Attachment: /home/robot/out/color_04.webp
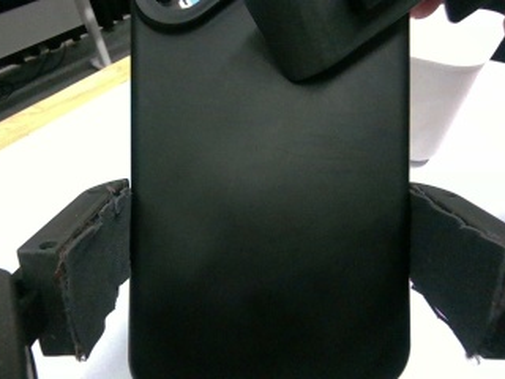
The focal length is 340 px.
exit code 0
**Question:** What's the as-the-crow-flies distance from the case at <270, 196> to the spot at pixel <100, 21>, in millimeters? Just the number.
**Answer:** 2412

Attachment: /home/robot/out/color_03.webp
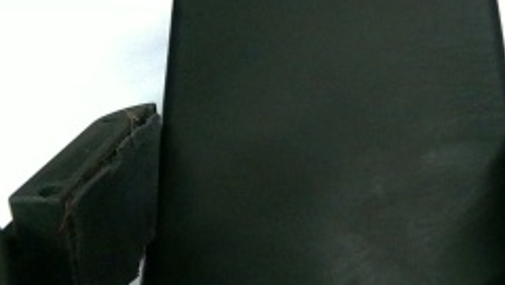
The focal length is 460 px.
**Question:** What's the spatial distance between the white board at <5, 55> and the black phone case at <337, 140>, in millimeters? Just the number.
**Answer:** 219

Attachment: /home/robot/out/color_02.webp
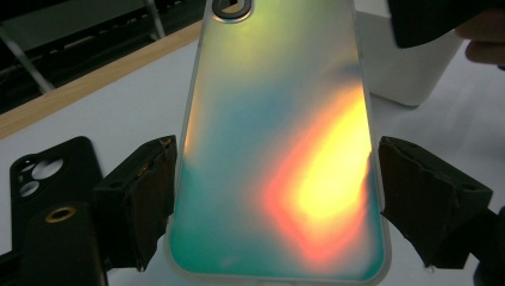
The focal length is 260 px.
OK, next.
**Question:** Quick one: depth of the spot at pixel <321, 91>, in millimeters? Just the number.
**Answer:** 98

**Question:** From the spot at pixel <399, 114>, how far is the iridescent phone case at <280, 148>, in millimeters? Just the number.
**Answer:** 258

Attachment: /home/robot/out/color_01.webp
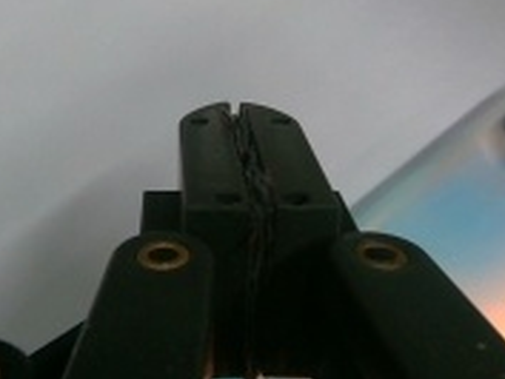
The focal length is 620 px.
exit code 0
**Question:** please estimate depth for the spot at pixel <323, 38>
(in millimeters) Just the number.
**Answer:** 153

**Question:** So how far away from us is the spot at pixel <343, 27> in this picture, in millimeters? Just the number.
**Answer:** 155

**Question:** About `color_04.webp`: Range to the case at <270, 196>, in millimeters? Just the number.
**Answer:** 84

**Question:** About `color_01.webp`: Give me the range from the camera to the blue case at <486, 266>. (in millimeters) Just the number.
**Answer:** 136

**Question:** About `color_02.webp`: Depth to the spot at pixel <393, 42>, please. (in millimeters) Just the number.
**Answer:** 255

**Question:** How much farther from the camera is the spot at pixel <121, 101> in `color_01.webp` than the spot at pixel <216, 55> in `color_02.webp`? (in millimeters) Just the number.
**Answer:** 34

